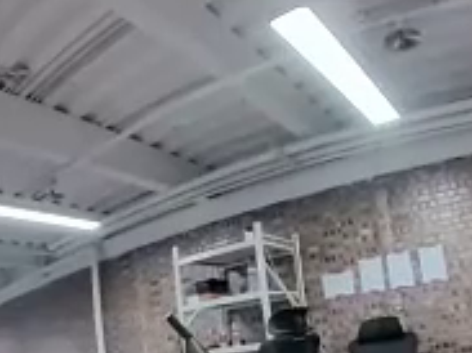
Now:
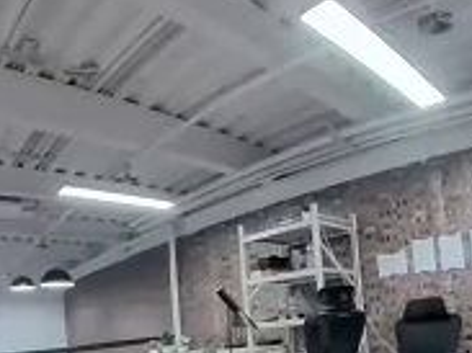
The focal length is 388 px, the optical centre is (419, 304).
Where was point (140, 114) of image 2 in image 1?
[70, 124]
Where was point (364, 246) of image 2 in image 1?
[308, 266]
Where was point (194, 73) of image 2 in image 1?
[135, 80]
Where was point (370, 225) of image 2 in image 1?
[313, 245]
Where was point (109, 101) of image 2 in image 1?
[38, 109]
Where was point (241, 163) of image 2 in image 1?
[174, 180]
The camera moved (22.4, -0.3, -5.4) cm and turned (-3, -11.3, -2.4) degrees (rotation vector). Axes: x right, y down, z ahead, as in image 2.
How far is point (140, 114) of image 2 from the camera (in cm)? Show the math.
Same point in image 1: (70, 124)
Lens distortion: too large to triangulate
Estimated depth ≈ 264.7 cm
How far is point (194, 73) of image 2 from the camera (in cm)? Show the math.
Same point in image 1: (135, 80)
Lens distortion: too large to triangulate
Estimated depth ≈ 244.0 cm
